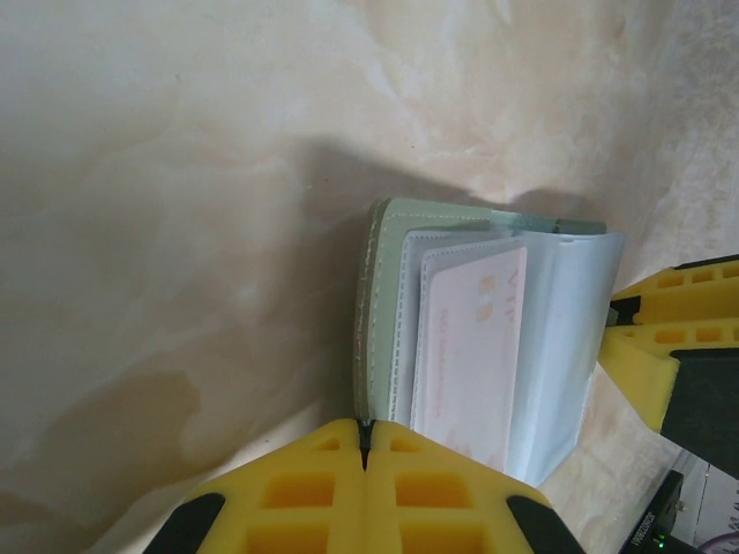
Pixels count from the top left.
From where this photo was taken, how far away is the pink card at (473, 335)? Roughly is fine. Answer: 12 centimetres
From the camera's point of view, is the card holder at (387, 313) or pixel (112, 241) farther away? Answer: the card holder at (387, 313)
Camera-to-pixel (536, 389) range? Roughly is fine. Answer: 15 centimetres
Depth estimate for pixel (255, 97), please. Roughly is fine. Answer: 8 centimetres
